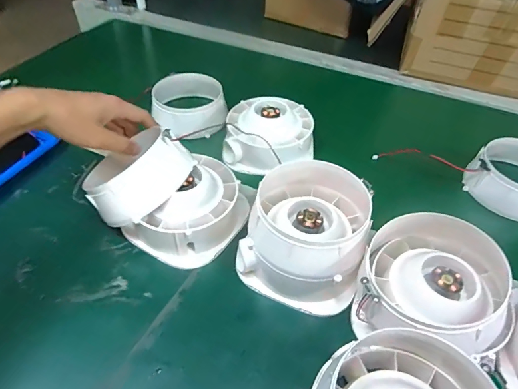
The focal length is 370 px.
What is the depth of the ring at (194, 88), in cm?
61.2
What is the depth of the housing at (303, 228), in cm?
40.6
